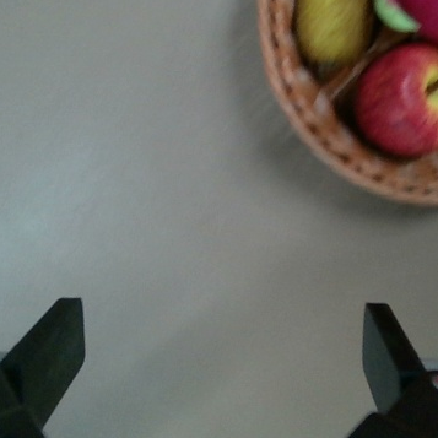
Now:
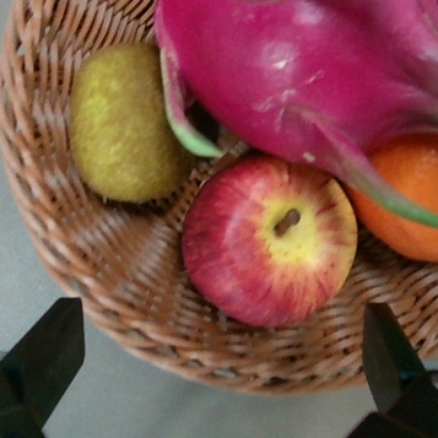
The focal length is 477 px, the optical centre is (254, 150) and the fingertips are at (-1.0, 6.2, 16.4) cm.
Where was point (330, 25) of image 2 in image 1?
out of view
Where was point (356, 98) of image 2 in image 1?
out of view
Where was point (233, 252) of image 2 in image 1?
[405, 97]
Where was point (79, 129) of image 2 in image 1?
[311, 5]
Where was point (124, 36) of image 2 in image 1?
out of view
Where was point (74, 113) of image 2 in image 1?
out of view
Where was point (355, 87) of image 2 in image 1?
out of view
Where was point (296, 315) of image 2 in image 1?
[435, 143]
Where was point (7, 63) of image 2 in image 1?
out of view
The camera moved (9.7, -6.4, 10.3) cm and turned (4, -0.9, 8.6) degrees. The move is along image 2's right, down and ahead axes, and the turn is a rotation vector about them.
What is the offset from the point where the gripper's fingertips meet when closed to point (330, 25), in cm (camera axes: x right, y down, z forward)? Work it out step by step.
Same point in image 1: out of view, so can't triangulate
Estimated depth ~ 14.5 cm
Right of the camera = (x - centre x) * depth / focal length = (330 - 254) * 14.5 / 477 = 2.3 cm
Down from the camera = (y - centre y) * depth / focal length = (25 - 150) * 14.5 / 477 = -3.8 cm
From the fingertips = (right, down, depth) - fingertips = (2.3, -3.8, 14.5) - (-1.0, 6.2, 16.4) = (3.3, -10.0, -1.9) cm
Is that point where the fingertips would close? no
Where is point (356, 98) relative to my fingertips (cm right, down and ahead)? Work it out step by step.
Same point in image 1: out of view, so can't triangulate
Estimated depth ~ 15.2 cm
Right of the camera = (x - centre x) * depth / focal length = (356 - 254) * 15.2 / 477 = 3.3 cm
Down from the camera = (y - centre y) * depth / focal length = (98 - 150) * 15.2 / 477 = -1.7 cm
From the fingertips = (right, down, depth) - fingertips = (3.3, -1.7, 15.2) - (-1.0, 6.2, 16.4) = (4.3, -7.9, -1.2) cm
Is that point where the fingertips would close? no
